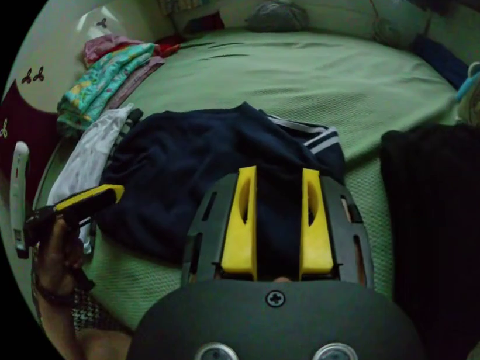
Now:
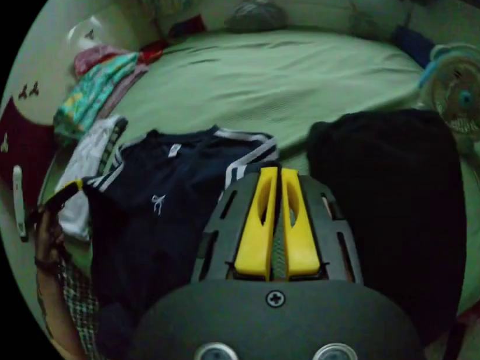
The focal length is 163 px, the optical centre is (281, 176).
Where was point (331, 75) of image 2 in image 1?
[372, 80]
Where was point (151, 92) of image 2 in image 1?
[168, 84]
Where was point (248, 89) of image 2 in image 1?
[290, 87]
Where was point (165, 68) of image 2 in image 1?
[182, 61]
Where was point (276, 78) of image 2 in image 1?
[318, 77]
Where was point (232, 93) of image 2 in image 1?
[272, 89]
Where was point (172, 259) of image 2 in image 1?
hidden
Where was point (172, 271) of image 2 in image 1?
hidden
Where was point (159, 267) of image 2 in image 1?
hidden
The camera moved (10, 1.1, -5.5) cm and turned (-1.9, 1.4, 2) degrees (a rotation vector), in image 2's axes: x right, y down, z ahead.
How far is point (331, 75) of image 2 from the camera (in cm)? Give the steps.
Match in image 1: (372, 80)
Lens distortion: too large to triangulate
Depth ≈ 47.3 cm
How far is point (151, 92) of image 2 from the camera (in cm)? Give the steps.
Match in image 1: (168, 84)
Lens distortion: too large to triangulate
Depth ≈ 48.9 cm
